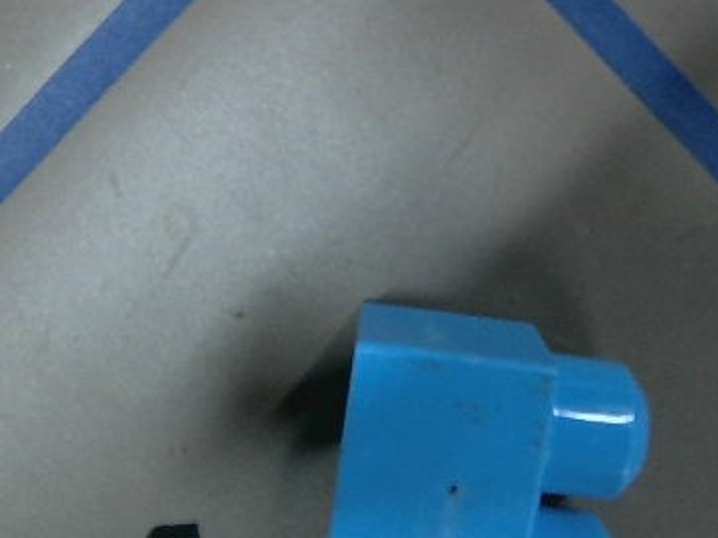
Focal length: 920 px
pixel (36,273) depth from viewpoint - 19.7 cm
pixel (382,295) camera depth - 19.5 cm
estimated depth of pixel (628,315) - 19.3 cm
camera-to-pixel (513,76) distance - 18.3 cm
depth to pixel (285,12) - 18.3 cm
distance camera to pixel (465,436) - 16.5 cm
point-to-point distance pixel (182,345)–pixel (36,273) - 3.4 cm
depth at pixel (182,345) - 19.9 cm
